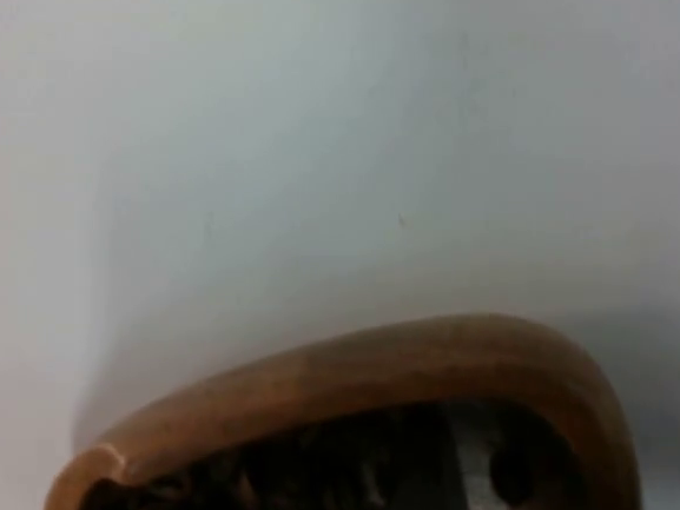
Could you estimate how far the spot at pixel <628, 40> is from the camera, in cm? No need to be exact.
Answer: Close to 12 cm.
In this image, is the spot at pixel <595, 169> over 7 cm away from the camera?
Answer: Yes.
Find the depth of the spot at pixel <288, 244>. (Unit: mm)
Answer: 129 mm.
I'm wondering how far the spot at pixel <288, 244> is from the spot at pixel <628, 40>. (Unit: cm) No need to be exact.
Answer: Roughly 7 cm.
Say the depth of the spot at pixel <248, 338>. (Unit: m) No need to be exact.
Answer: Approximately 0.13 m.
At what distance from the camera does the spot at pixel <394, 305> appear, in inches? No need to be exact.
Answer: The depth is 5 in.
